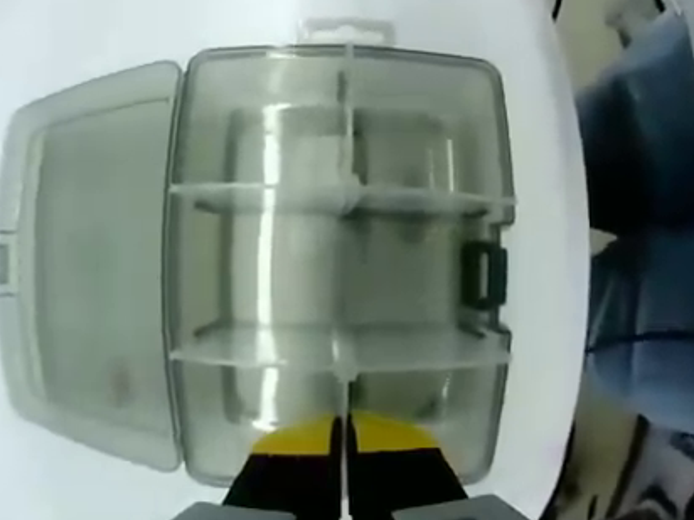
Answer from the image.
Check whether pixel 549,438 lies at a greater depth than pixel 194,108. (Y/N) Y
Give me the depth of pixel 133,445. approx. 0.119 m
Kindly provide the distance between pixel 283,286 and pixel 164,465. approx. 0.095 m
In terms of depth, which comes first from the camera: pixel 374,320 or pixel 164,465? pixel 164,465
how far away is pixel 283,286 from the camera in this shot approx. 0.156 m
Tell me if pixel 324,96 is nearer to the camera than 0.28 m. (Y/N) Y
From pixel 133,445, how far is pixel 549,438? approx. 0.217 m
